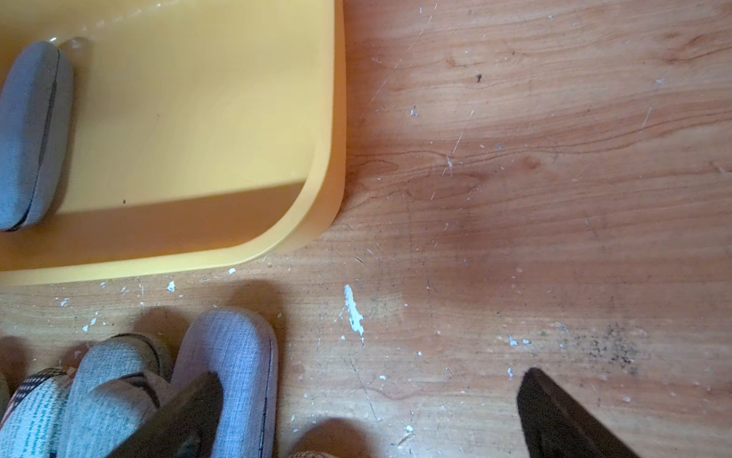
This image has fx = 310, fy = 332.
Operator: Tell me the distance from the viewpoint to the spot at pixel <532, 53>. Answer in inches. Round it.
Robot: Around 8 in
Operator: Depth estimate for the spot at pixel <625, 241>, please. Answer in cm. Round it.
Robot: Around 17 cm
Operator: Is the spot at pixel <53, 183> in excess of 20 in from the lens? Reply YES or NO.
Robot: NO
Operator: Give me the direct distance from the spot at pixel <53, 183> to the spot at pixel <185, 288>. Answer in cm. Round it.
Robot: Around 16 cm
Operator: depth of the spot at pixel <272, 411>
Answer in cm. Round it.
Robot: Around 19 cm
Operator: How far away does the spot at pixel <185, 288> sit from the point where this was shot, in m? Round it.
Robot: Around 0.23 m
